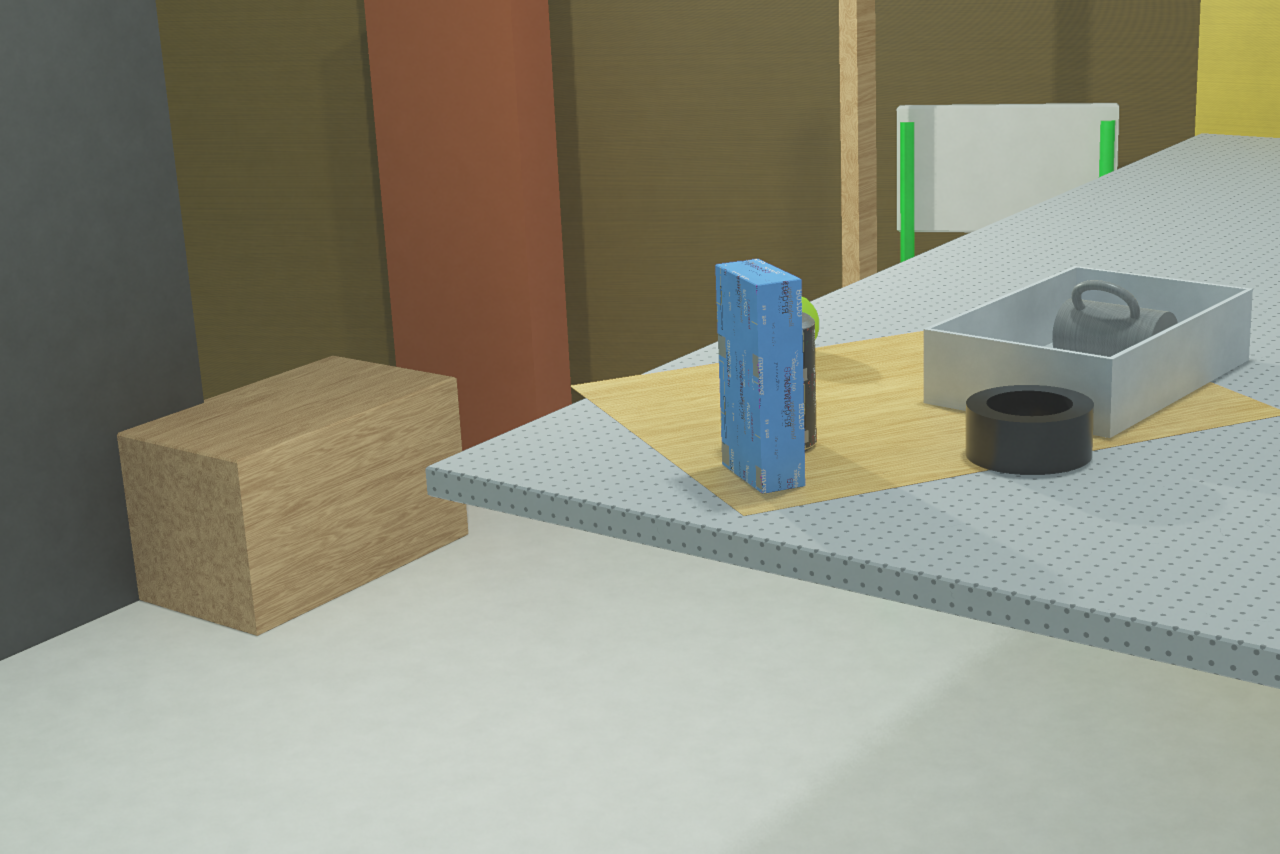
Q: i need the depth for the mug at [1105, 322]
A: ~1.9 metres
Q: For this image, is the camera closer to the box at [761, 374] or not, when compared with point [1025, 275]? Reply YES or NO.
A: YES
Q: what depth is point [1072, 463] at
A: ~1.7 metres
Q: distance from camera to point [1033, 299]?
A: ~2.0 metres
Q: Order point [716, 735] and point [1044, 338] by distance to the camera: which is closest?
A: Point [1044, 338]
